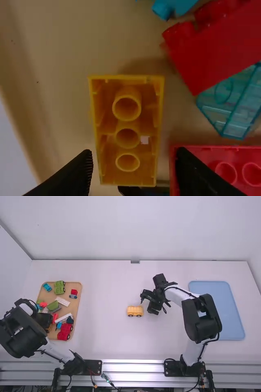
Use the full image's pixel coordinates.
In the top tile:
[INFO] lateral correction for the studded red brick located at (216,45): right by 3 centimeters
